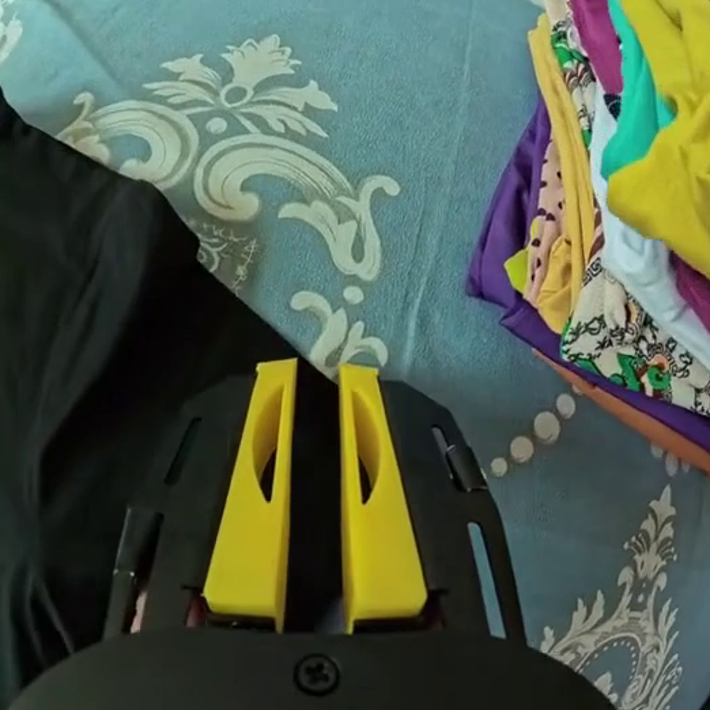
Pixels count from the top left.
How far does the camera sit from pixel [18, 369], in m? Somewhere near 0.138 metres.
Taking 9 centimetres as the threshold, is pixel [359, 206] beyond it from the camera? yes
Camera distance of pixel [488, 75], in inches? Around 9.2 inches.
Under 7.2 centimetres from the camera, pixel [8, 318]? no
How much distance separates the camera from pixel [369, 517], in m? It's 0.072 metres away.
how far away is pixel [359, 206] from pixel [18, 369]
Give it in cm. It's about 19.2 centimetres.
